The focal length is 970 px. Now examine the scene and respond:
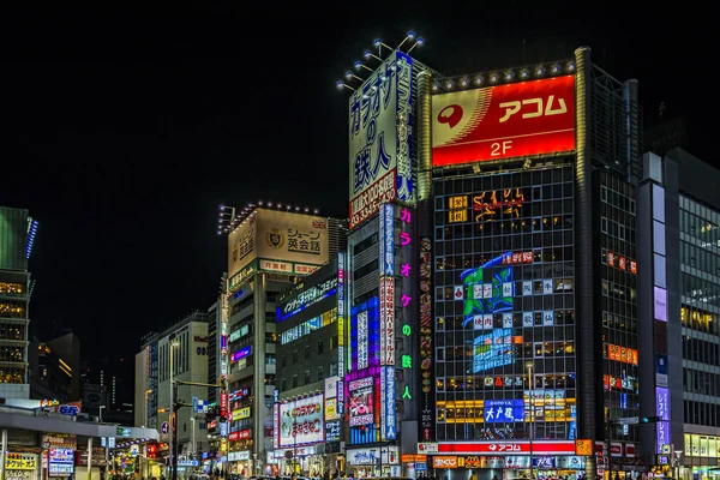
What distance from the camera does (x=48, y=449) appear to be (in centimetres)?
4934

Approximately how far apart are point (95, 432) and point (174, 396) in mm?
7419

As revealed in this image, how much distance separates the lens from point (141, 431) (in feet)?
224

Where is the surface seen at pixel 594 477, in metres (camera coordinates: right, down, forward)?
(19.41, 19.61, 79.94)

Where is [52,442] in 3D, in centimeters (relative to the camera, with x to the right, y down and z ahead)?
(-1609, 1057, 5050)

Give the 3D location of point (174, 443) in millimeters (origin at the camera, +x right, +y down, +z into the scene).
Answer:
(-9228, 10124, 48094)

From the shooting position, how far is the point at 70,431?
165ft

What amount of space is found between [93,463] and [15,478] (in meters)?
21.2

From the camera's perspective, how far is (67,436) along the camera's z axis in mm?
52750

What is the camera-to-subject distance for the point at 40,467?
160 feet

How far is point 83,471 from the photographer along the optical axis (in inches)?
2473

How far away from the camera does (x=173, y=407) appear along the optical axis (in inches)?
1986

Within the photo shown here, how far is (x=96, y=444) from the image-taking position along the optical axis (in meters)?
67.6

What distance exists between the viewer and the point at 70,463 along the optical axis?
5022 centimetres

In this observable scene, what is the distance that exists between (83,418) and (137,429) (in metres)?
5.79
